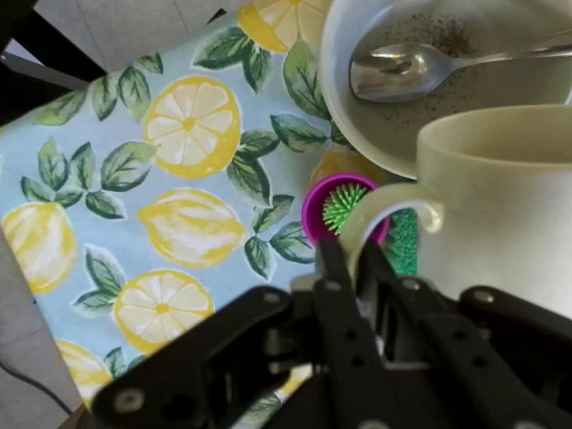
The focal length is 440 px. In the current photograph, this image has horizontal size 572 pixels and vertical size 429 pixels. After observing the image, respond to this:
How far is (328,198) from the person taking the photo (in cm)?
31.1

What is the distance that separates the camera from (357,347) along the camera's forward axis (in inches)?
3.67

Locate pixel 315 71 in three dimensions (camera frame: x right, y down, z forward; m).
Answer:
(0.022, -0.107, 0.327)

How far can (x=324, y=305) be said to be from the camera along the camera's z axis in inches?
4.55

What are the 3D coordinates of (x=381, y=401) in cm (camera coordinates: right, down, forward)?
(1.6, 3.2, 7.6)

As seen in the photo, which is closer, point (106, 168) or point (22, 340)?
point (106, 168)

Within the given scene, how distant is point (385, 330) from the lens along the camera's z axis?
13.4 centimetres

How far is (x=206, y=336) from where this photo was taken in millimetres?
102

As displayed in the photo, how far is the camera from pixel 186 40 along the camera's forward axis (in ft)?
1.079

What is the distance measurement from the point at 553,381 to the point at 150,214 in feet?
0.969

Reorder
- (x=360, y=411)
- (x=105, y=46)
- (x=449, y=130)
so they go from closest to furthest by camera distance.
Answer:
(x=360, y=411) → (x=449, y=130) → (x=105, y=46)

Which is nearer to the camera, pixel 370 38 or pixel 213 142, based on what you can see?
pixel 370 38

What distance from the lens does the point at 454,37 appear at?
0.299 metres

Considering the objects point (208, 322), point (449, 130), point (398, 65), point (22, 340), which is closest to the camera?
point (208, 322)

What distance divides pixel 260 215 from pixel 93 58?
3.169 feet

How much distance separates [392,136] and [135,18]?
3.224ft

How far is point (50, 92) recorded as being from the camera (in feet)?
1.798

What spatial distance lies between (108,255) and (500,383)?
323 mm

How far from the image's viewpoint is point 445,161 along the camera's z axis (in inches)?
5.79

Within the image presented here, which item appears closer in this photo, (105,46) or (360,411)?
(360,411)

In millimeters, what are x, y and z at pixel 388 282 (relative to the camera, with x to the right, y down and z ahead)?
(31, 21, 134)

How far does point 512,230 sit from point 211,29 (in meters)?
0.269
